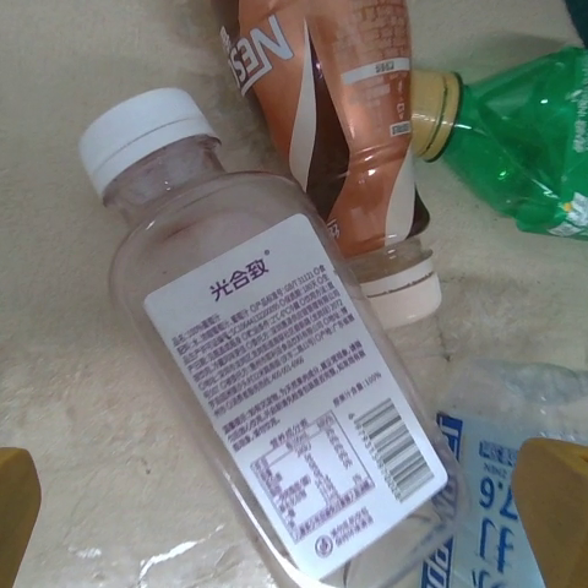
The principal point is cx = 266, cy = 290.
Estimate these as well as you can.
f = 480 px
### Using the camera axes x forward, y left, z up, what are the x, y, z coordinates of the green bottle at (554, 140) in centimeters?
16.7, -10.2, 5.3

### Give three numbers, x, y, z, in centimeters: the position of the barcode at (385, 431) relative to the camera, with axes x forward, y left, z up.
13.9, -3.5, -4.1

